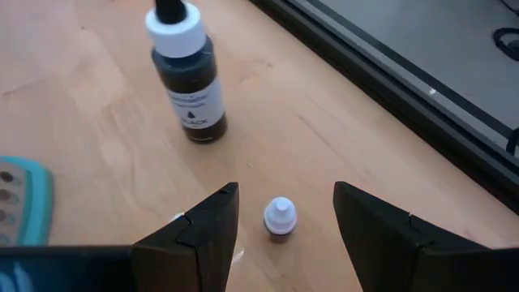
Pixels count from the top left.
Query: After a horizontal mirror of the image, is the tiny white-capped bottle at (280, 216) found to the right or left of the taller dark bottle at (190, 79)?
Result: Left
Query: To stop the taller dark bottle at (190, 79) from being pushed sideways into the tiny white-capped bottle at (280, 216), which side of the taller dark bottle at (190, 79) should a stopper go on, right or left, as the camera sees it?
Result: Right
